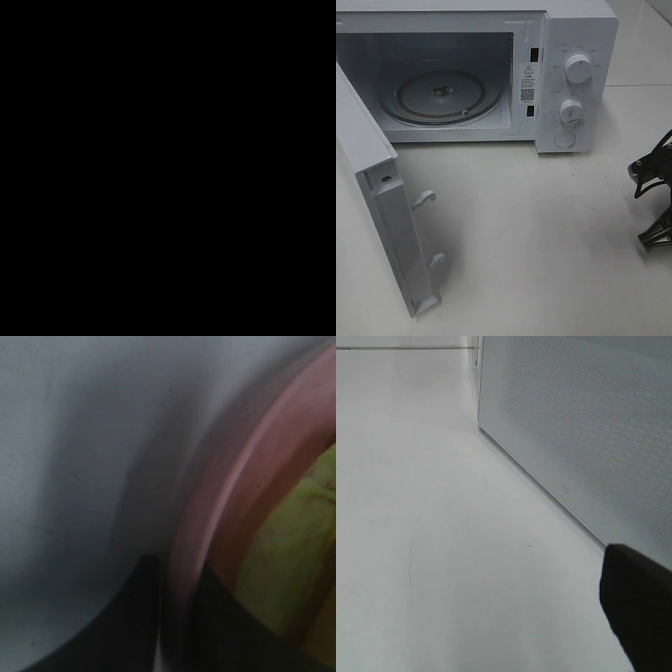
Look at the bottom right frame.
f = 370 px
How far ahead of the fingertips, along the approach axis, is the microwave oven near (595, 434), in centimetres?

The fingertips would draw even with the microwave oven near (595, 434) after a forward move of 24.4 centimetres.

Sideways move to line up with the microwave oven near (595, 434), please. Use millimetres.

Measured left/right from the fingertips, the microwave oven near (595, 434) sits 131 millimetres to the right.

